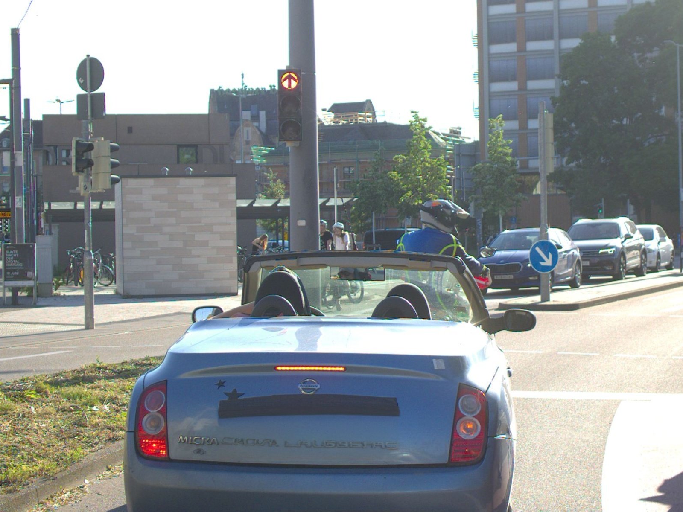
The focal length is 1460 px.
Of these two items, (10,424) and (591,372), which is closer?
(10,424)

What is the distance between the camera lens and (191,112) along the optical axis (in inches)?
2851

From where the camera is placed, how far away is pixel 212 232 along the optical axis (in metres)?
34.8

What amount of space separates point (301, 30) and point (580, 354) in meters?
5.11

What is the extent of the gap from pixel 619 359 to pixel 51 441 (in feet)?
29.0

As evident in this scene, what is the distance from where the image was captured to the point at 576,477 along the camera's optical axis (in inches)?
360

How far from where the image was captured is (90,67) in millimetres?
24703

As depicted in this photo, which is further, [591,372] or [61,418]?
[591,372]

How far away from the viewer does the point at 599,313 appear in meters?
25.3

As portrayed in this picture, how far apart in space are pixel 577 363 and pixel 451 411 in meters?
11.0

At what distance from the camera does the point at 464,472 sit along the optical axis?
576cm

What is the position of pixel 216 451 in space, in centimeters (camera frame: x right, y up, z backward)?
(-49, -77, -581)

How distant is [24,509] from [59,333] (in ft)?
52.7

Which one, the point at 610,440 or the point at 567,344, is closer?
the point at 610,440

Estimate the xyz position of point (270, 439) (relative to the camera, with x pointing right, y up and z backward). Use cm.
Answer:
(-28, -73, -584)

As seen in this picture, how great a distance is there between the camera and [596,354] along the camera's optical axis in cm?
1763

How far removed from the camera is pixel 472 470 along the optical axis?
18.9 ft

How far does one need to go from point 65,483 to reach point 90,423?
7.11 feet

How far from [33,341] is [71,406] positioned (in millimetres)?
11101

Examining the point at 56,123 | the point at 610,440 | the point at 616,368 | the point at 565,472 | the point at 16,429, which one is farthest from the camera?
the point at 56,123

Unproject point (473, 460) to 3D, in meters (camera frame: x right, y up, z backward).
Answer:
(0.52, -0.80, -5.74)

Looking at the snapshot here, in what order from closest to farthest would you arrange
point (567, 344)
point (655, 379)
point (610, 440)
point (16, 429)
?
point (16, 429) < point (610, 440) < point (655, 379) < point (567, 344)

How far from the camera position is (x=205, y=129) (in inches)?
2856
